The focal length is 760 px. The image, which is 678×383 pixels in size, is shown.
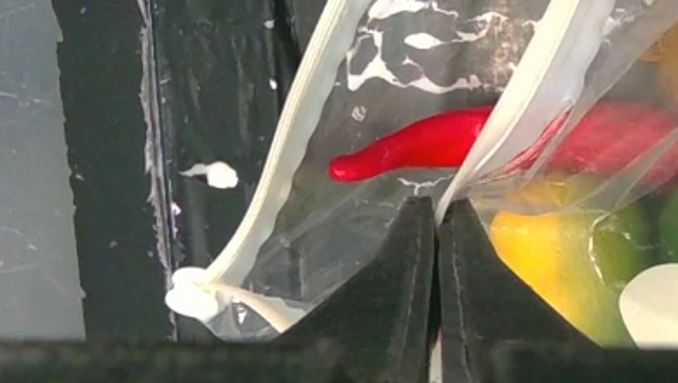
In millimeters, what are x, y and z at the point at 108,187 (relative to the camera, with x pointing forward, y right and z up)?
(391, -111, 3)

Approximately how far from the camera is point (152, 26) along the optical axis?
0.362m

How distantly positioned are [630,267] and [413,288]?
0.093 meters

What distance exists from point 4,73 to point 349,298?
36.0cm

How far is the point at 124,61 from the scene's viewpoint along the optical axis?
371 millimetres

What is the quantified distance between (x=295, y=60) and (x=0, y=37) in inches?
6.45

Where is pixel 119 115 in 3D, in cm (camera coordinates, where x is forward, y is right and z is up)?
(37.9, -10.4, 3.7)

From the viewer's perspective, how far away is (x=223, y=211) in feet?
1.211

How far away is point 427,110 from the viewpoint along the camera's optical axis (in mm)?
313

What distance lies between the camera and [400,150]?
261 mm

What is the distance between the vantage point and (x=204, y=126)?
0.363 metres

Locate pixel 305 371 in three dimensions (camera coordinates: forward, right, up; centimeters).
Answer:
(3.6, -0.1, -0.8)

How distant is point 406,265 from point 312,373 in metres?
0.070

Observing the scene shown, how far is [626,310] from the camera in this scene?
0.555ft

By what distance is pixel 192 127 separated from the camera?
0.366 meters

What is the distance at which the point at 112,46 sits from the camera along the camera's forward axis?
37.3 cm

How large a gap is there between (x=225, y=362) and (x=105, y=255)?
38.1 centimetres

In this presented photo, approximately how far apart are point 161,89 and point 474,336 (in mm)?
309
